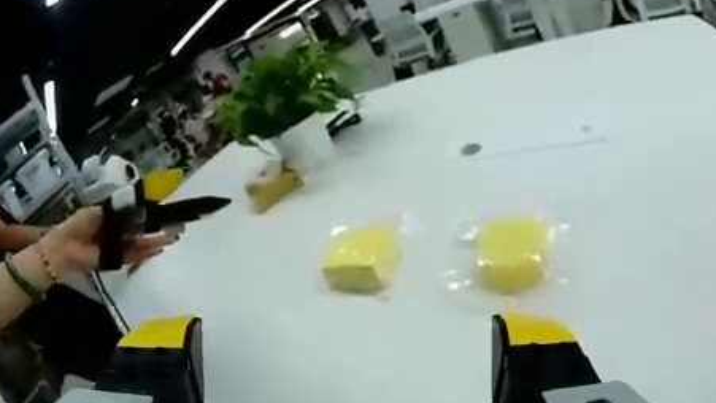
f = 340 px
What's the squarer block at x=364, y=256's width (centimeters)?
10.2 cm.

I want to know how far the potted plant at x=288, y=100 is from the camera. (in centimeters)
78.2 cm.

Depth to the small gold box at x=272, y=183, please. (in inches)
31.4 in.

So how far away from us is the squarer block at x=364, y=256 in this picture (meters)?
0.414 m.

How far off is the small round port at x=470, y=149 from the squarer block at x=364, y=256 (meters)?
0.298 m.

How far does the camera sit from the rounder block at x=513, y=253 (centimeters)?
29.8 cm.

